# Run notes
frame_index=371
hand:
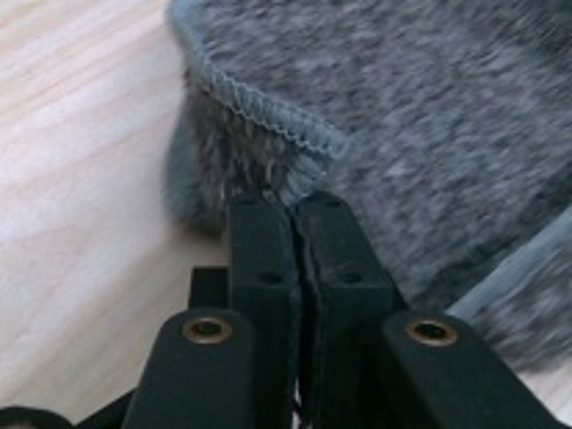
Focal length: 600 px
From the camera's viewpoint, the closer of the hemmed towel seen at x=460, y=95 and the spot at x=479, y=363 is the spot at x=479, y=363.
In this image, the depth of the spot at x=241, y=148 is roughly 11.3 cm.
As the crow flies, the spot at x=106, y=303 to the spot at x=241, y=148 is 4.2 cm.
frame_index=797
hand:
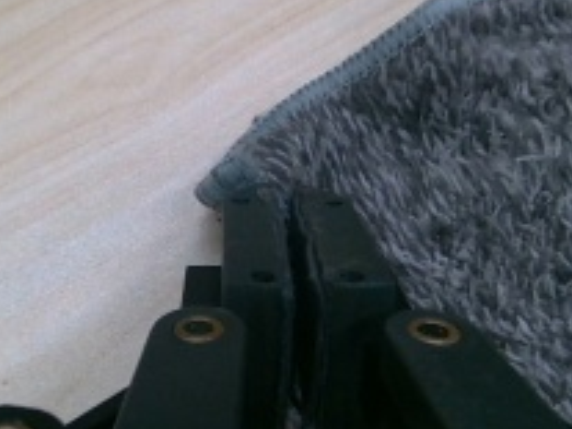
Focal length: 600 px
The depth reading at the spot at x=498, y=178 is 11.0 cm.
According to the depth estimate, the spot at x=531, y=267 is 10.2 cm from the camera.
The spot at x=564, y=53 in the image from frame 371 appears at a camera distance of 16.6 cm.
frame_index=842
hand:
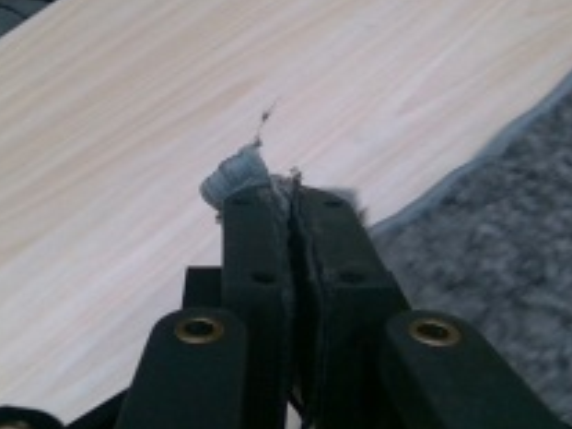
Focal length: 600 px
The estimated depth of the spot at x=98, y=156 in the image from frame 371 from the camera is 13.2 cm.
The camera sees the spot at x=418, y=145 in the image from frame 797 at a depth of 11.4 cm.
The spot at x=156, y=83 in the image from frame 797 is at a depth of 13.3 cm.
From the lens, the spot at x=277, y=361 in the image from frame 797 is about 8.0 cm away.
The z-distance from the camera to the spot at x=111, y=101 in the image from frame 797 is 13.0 cm.
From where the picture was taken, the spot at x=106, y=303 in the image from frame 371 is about 12.0 cm away.
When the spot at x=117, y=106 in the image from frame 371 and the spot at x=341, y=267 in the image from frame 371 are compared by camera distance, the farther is the spot at x=117, y=106 in the image from frame 371.
